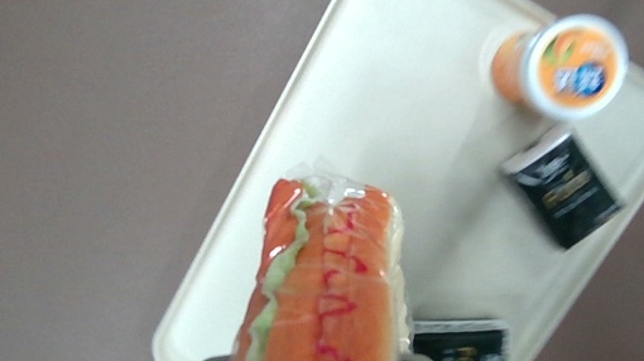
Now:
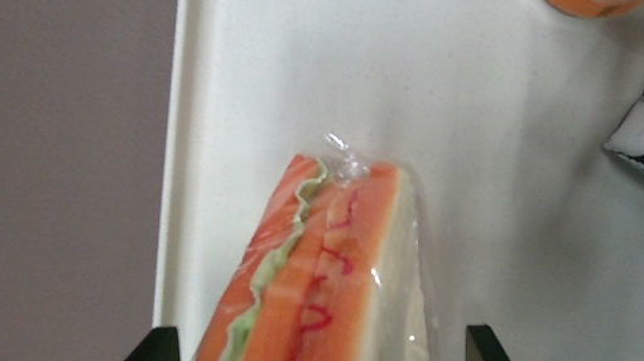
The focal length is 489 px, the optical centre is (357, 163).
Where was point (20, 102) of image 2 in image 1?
[208, 37]
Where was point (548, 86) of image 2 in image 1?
[482, 127]
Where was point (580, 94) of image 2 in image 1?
[495, 137]
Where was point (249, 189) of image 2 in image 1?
[314, 126]
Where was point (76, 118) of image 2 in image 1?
[235, 56]
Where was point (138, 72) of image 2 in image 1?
[279, 45]
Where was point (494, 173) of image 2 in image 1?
[441, 161]
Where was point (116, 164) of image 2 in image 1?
[247, 88]
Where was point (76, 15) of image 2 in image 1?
[258, 4]
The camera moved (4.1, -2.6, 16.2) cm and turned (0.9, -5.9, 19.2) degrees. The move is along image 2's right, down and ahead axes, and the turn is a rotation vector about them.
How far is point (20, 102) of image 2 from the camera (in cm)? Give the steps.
In image 1: (208, 37)
Lens distortion: small
Without the rotation = (208, 37) rotated by (-0.9, 5.9, -19.2) degrees = (231, 94)
Parallax in x = 231 - 20 = 211 px
Pixels from centre = 231 - 357 = -126 px
Depth = (focal length * move right - pixels from centre * move ahead) / parallax = (489 * 4.1 - (-126) * 16.2) / 211 = (2004.9 - (-2041.2)) / 211 = 4046.1 / 211 = 19.2 cm
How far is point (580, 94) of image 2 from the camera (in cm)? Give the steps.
In image 1: (495, 137)
Lens distortion: small
Without the rotation = (495, 137) rotated by (-0.9, 5.9, -19.2) degrees = (534, 90)
Parallax in x = 534 - 580 = -46 px
Pixels from centre = 534 - 357 = 177 px
Depth = (focal length * move right - pixels from centre * move ahead) / parallax = (489 * 4.1 - 177 * 16.2) / (-46) = (2004.9 - 2867.4) / (-46) = -862.5 / (-46) = 18.8 cm
